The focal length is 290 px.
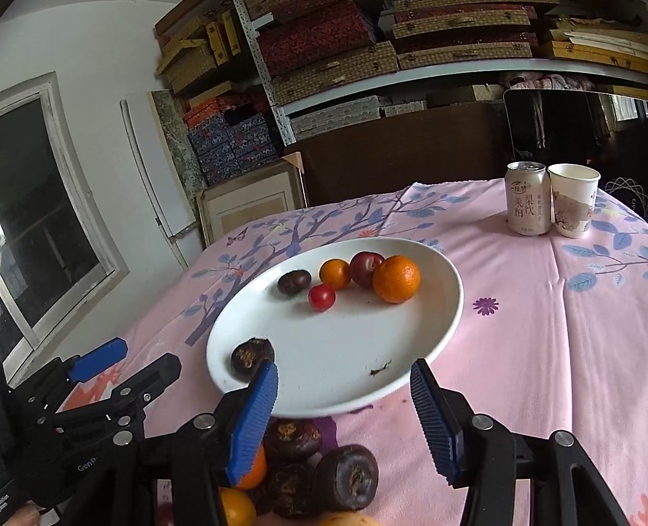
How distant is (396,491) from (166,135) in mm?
1715

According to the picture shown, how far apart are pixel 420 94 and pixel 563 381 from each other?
1.246 metres

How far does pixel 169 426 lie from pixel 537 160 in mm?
1167

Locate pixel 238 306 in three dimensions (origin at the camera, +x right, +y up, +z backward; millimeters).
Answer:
(-102, -50, -336)

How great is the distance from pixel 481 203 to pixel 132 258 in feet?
4.577

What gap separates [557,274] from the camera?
235 mm

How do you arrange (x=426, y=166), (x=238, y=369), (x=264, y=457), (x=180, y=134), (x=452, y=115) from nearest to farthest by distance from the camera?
(x=264, y=457) < (x=238, y=369) < (x=452, y=115) < (x=426, y=166) < (x=180, y=134)

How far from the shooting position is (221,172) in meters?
1.506

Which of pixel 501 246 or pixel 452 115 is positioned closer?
pixel 501 246

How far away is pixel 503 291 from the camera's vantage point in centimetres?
24.9

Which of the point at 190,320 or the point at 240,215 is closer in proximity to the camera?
the point at 190,320

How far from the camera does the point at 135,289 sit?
118.3 cm

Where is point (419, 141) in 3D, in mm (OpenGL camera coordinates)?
(352, 468, -1007)

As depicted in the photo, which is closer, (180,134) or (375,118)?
(375,118)

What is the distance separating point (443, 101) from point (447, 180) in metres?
0.353

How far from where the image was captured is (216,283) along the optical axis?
49.3 cm

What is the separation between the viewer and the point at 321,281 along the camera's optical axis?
1.187 ft

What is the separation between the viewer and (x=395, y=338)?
0.242 meters

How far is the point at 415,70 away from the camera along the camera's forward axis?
0.891m

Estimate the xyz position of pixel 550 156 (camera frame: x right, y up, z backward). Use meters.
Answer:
(0.761, 0.392, -0.742)

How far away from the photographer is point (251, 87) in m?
1.555

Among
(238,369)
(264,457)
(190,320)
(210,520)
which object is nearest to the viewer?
(210,520)

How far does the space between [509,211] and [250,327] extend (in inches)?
14.14
